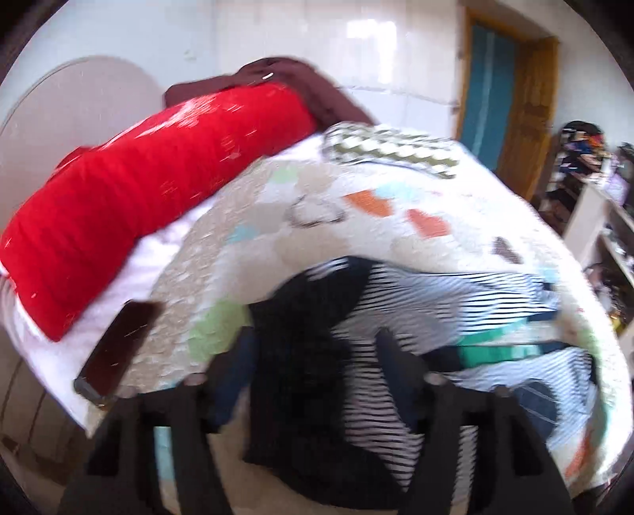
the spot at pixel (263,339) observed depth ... 21.3cm
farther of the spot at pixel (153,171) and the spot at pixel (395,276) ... the spot at pixel (153,171)
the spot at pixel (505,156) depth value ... 215.6cm
